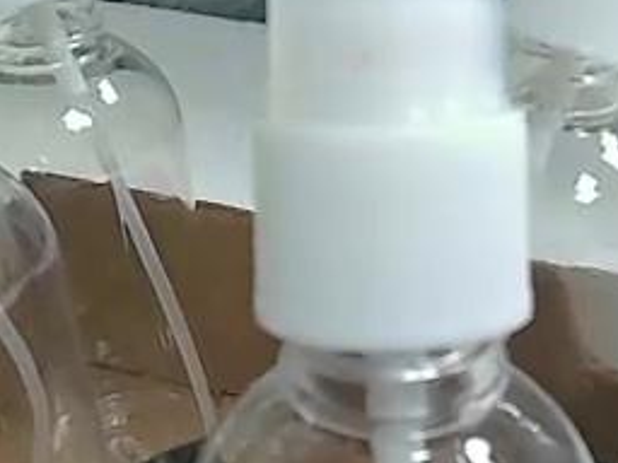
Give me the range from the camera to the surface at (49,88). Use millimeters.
189 mm
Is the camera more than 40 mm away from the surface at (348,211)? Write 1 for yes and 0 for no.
1
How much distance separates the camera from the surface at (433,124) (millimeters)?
94 mm
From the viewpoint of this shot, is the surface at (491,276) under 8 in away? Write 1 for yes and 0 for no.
1
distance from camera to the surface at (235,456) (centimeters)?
11.5 cm
